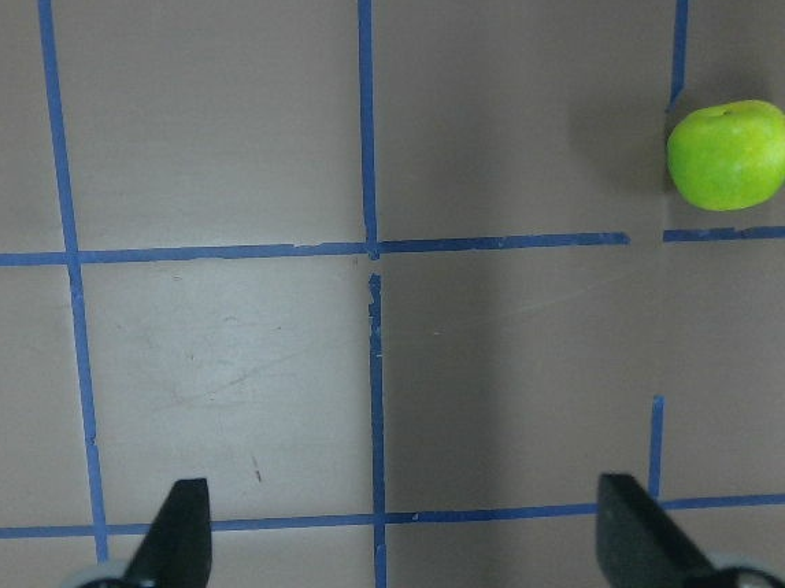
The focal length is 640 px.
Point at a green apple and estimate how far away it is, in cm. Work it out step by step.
Location: (725, 150)
Edges: (726, 104), (726, 210)
Apparent span = 210 - 104 = 106 px
Physical span ≈ 7.6 cm
Depth = focal length · physical span / apparent span = 640 · 7.6 / 106 = 45.9 cm
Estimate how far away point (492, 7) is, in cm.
48.4
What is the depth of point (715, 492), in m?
0.557
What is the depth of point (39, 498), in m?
0.543
